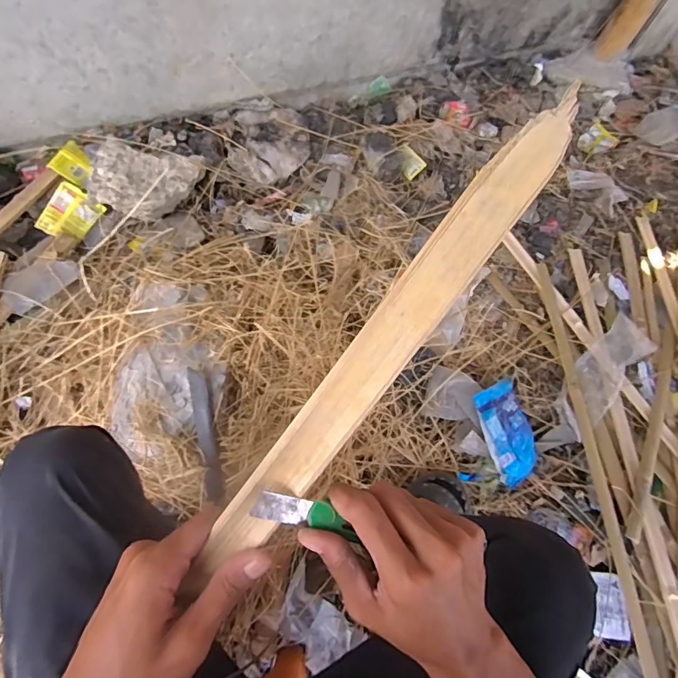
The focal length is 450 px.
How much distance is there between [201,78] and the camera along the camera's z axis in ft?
3.43

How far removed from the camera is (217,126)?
1.10m

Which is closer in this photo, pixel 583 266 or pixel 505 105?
pixel 583 266

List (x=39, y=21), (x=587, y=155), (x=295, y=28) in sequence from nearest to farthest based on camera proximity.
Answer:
(x=39, y=21) < (x=295, y=28) < (x=587, y=155)

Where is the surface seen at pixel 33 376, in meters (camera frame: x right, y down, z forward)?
(-0.562, 0.068, 0.824)

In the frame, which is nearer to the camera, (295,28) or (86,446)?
(86,446)

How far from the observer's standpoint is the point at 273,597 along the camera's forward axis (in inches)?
28.33

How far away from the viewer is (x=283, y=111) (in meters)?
1.18

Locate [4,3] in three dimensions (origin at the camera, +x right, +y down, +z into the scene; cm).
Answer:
(-58.6, -58.8, 78.6)

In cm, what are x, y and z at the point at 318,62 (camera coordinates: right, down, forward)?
(-5.2, -70.9, 115.0)

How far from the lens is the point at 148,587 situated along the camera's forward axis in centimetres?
25.9

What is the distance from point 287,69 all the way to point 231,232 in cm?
44.9

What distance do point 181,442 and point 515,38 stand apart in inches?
57.32

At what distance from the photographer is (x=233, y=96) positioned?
111.9 cm

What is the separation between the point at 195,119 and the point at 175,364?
644 millimetres

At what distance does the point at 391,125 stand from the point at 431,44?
0.730 ft

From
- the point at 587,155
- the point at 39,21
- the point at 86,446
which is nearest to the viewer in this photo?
the point at 86,446

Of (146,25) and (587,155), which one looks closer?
(146,25)

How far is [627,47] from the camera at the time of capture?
134.1 cm

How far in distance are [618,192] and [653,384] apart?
1.778 feet

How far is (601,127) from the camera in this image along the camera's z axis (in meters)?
1.31

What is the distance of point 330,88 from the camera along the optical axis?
1214mm

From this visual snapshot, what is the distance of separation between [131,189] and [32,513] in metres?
0.78
